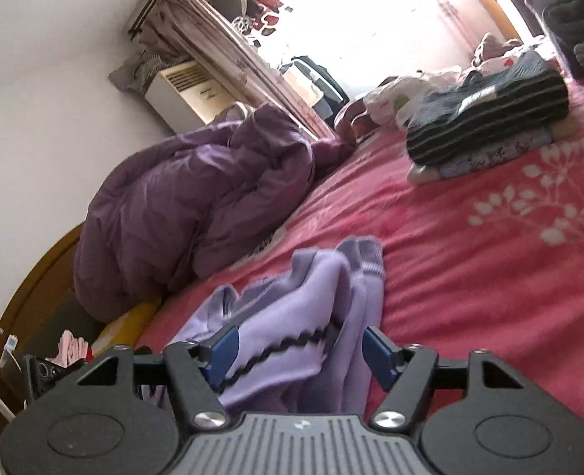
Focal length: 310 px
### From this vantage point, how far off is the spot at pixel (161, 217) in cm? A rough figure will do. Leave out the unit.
77

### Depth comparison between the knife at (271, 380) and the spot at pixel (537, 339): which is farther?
No knife in this image

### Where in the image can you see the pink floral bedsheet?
(489, 269)

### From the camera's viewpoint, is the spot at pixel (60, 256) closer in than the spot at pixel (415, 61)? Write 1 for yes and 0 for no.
1

